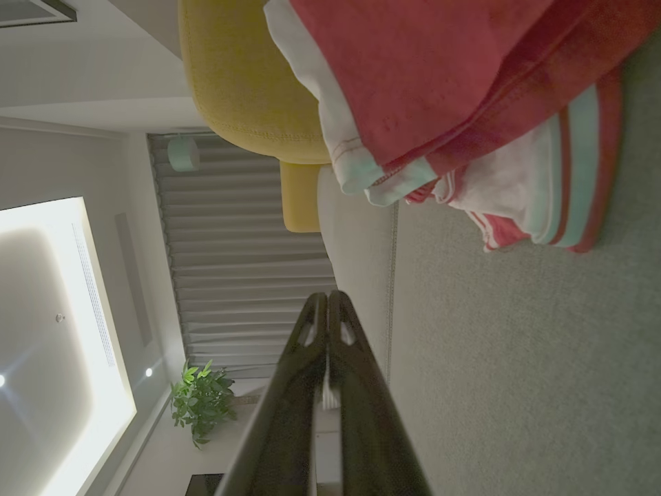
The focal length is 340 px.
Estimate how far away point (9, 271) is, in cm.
218.8
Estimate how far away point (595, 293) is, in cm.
13.3
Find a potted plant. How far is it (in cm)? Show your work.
Position in the image: (203, 395)
Opposite edges: (175, 421), (226, 378)
Apparent size = sqrt((226 - 175)^2 + (421 - 378)^2) = 67 px
Physical size ≈ 69.6 cm
Distance from the camera = focal length * physical size / apparent size = 340 * 69.6 / 67 = 353.2 cm
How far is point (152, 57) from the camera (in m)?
1.625
